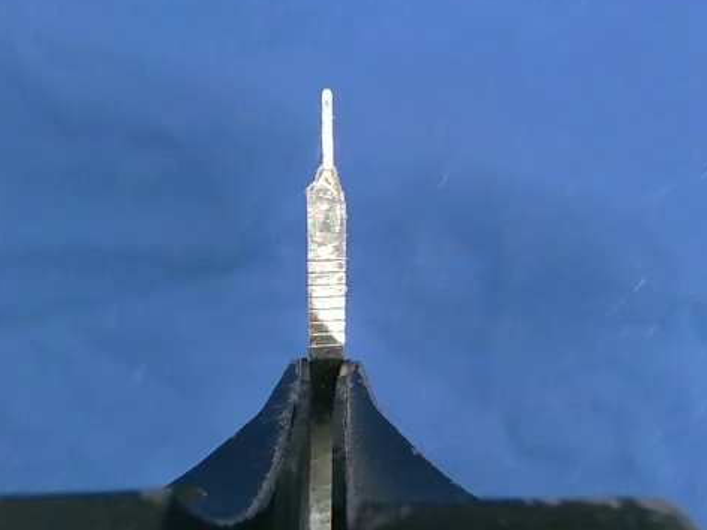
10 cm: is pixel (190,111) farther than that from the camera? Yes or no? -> yes
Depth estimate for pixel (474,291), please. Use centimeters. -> 23.6
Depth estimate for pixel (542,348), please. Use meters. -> 0.242
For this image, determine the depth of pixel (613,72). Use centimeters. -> 21.9
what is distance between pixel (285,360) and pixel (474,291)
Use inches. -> 3.3
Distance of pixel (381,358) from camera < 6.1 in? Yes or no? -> no
